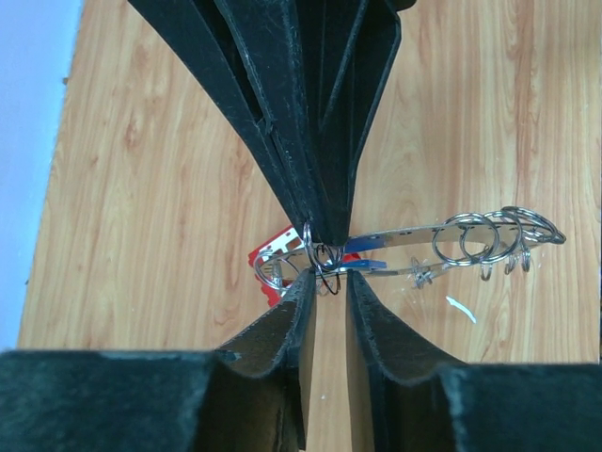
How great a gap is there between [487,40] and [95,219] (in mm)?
534

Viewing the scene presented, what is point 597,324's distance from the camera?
0.313 metres

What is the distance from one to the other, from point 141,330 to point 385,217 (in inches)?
12.97

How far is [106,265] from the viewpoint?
55.7 centimetres

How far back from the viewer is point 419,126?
1.334ft

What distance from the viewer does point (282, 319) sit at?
3.83 inches

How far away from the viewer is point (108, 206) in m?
0.574

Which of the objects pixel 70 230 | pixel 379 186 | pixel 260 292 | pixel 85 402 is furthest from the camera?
pixel 70 230

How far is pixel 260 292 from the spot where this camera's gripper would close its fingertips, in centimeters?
31.3

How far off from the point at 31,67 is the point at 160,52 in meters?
0.209

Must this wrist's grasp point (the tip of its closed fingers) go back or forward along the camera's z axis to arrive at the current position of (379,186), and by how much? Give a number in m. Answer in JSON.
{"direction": "forward", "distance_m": 0.265}

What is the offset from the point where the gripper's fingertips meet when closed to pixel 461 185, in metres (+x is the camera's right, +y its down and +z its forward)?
(0.143, -0.057, 0.230)

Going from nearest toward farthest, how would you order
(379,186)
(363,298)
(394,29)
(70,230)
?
(363,298) < (394,29) < (379,186) < (70,230)

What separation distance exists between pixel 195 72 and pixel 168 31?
0.012 m

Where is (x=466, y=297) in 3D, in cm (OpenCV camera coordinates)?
(15.2, 6.5, 36.1)

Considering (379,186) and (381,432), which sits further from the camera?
(379,186)

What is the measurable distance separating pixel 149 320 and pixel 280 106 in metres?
0.464

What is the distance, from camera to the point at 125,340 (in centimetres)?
52.2

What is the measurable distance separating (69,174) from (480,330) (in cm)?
58.8

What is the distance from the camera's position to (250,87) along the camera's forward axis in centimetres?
11.1

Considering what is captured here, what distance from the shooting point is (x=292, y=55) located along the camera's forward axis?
0.100m

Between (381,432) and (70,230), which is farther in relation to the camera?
(70,230)

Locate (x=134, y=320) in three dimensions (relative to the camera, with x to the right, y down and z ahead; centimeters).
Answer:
(-20.5, 11.8, 52.0)

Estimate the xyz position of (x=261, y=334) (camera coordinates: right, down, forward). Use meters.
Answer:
(-0.008, 0.024, 0.089)

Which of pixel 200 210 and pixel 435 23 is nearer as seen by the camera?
pixel 435 23

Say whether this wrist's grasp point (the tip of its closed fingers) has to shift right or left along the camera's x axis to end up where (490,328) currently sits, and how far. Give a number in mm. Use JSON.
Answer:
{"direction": "right", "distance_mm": 158}

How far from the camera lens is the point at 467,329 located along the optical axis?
356 millimetres
